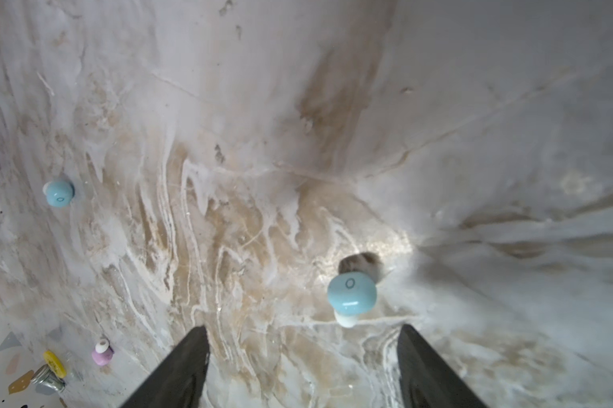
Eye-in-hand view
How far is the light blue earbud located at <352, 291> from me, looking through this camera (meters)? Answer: About 0.108 m
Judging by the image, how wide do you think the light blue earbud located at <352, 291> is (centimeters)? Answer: About 2.0 cm
